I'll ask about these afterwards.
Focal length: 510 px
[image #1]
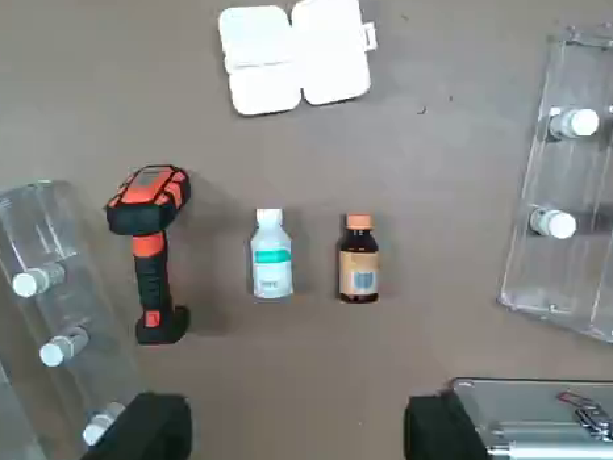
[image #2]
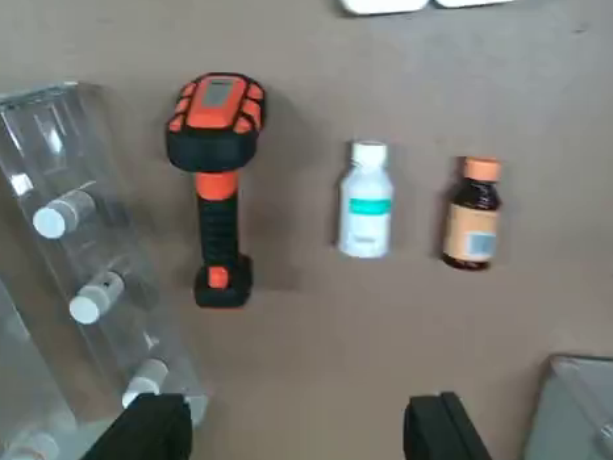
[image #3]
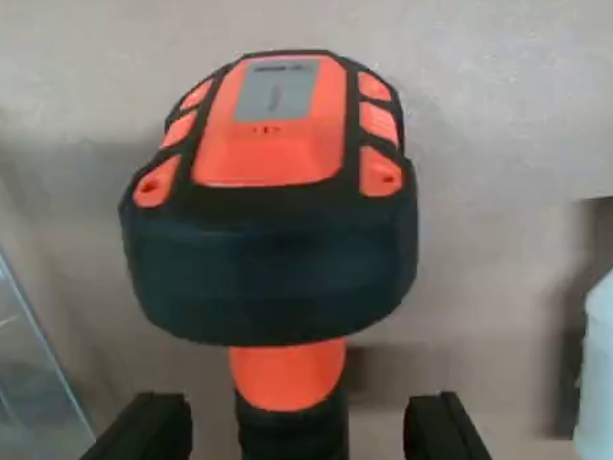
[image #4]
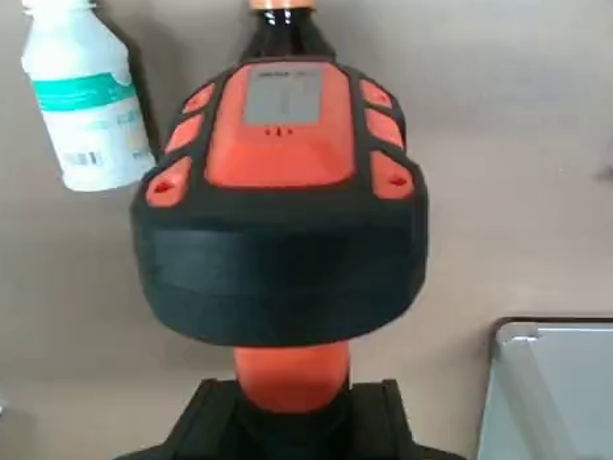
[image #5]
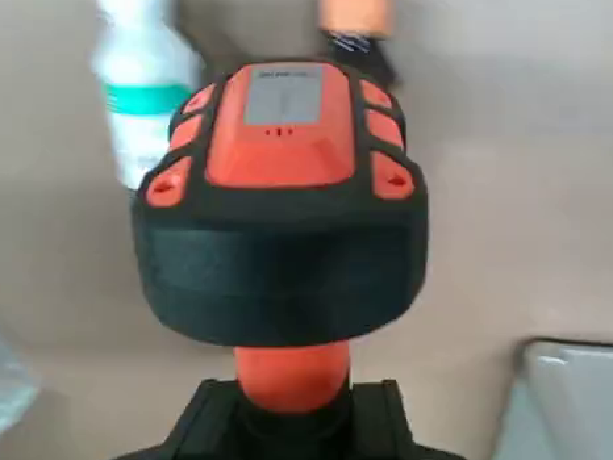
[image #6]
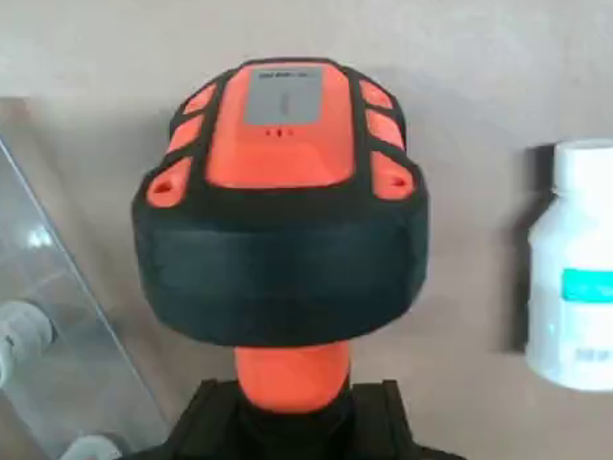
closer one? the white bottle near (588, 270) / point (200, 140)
Point (200, 140).
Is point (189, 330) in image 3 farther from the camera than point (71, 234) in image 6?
No.
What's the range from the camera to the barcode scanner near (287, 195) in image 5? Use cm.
9.0 cm.
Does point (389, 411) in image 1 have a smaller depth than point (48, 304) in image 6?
No.
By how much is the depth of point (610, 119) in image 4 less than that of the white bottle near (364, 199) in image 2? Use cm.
18.6 cm.
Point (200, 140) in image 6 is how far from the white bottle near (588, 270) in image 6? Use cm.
16.0 cm.
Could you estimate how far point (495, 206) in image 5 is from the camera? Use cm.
28.0 cm.
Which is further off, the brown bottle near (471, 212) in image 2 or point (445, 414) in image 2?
The brown bottle near (471, 212) in image 2.
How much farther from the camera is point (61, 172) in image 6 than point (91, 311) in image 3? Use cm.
3.5 cm.
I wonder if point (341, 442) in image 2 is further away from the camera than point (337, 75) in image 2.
Yes.
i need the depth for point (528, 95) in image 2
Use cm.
44.4 cm.
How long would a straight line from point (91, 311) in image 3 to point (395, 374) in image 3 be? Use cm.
12.6 cm.
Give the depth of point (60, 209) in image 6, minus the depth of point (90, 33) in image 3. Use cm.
6.4 cm.
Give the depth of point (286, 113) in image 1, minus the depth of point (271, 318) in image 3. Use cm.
49.4 cm.
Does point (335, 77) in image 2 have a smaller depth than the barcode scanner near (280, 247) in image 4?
No.
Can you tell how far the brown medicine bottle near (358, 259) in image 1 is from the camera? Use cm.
55.9 cm.
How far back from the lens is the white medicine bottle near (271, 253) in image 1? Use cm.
56.3 cm.
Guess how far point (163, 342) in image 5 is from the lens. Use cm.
36.1 cm.
